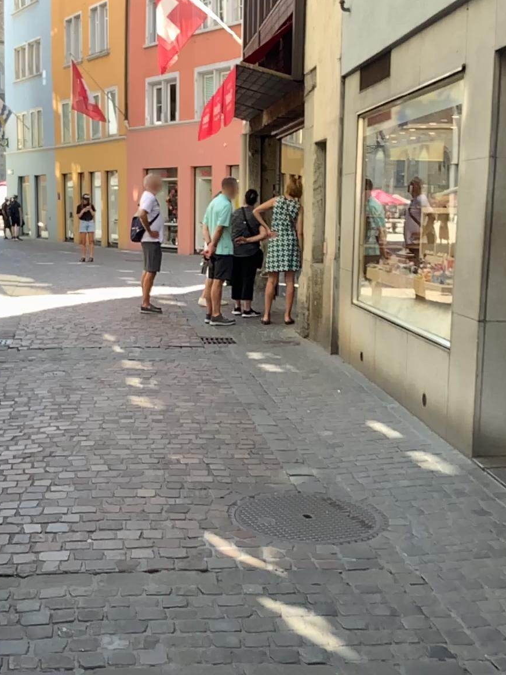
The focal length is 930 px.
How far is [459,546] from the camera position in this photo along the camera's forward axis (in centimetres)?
396

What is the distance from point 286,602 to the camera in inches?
132

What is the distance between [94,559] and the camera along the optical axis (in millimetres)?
3677

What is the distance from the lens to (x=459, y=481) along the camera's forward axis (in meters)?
4.89

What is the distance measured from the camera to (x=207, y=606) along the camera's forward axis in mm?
3281

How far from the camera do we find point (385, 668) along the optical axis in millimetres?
2889
